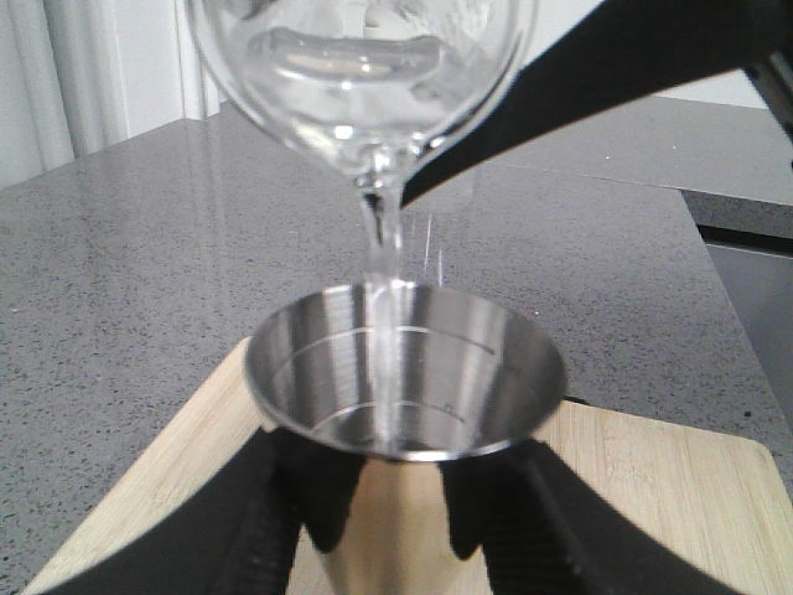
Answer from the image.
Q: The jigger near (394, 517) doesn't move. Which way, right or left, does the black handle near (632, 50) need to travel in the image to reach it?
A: left
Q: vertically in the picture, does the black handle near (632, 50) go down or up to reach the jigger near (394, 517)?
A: down
